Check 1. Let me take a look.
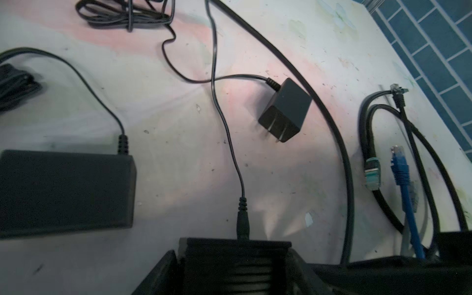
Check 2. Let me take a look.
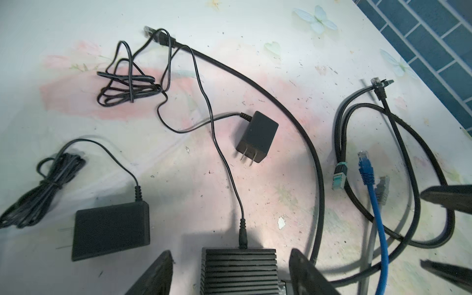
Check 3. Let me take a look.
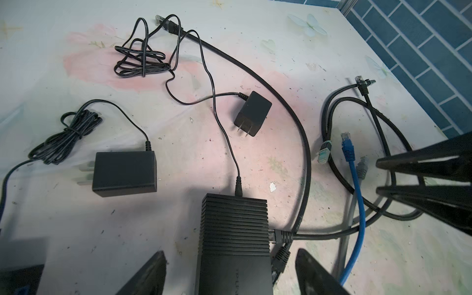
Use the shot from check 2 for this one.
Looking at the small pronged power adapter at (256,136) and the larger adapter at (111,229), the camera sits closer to the larger adapter.
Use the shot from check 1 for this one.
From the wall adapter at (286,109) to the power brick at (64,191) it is 156 millimetres.
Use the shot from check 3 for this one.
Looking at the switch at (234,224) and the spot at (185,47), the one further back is the spot at (185,47).
